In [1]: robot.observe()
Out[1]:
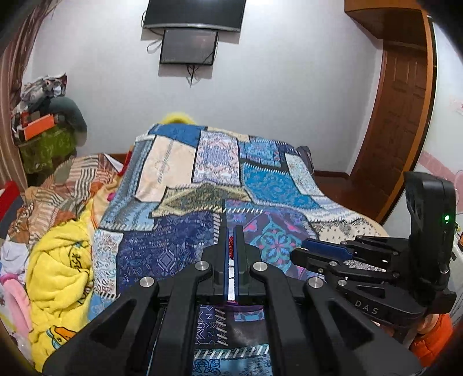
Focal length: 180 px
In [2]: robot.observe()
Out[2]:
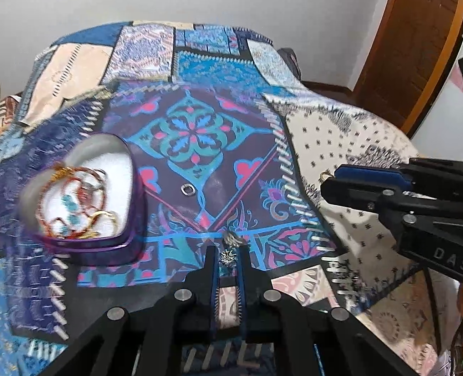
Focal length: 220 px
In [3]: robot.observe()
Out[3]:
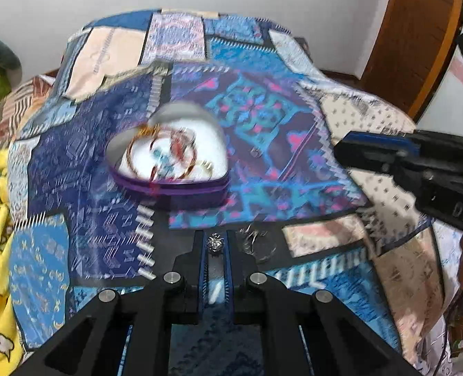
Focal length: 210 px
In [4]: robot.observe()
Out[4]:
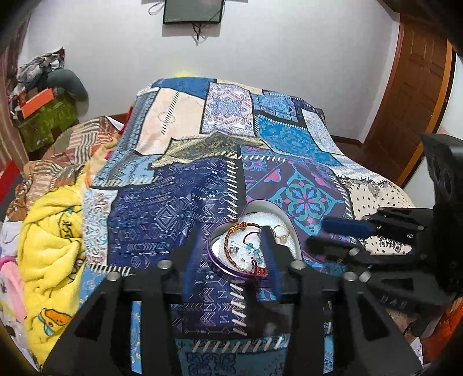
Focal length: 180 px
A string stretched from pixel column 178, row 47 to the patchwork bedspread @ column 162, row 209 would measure 128.3 cm.
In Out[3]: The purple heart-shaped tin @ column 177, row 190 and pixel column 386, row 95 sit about 211.1 cm from each other.
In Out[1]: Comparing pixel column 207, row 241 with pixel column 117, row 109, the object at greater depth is pixel column 117, row 109.
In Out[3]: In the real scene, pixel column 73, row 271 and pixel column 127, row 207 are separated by 7.2 cm, point to point.
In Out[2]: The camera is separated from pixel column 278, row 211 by 18.0 cm.
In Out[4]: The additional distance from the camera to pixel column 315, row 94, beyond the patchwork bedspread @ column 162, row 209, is 113.5 cm.
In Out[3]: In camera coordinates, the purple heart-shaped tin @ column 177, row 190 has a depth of 13.8 cm.
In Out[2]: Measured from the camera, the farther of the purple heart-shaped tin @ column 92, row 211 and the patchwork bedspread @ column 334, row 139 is the patchwork bedspread.
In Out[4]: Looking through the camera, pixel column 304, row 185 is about 26.4 cm away.
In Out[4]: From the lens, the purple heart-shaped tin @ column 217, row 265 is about 15.2 cm away.
